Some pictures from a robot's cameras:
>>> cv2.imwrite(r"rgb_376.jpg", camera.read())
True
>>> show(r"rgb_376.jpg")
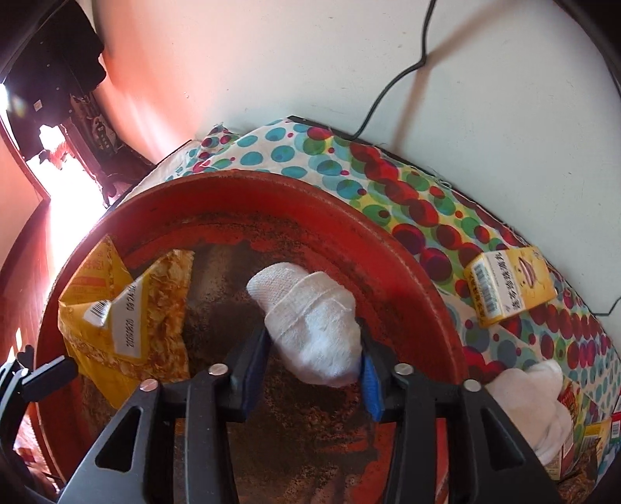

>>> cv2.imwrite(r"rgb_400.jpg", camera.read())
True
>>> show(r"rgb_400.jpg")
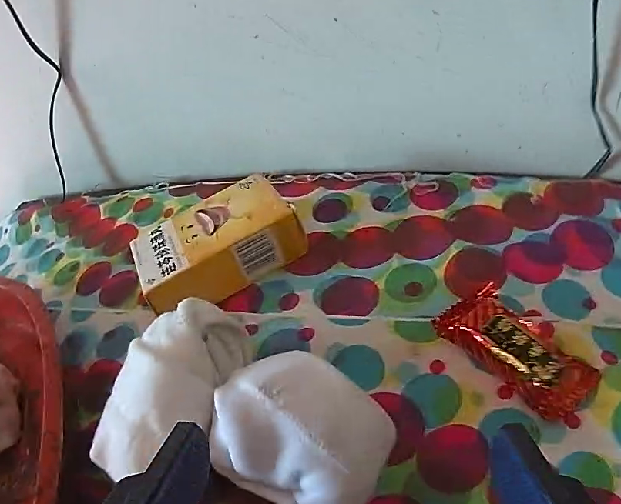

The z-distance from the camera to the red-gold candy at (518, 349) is sixteen centimetres.
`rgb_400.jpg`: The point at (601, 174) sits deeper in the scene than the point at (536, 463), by sixteen centimetres.
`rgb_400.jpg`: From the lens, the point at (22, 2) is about twenty-seven centimetres away.
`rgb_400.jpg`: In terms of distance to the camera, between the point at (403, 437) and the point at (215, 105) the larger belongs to the point at (215, 105).
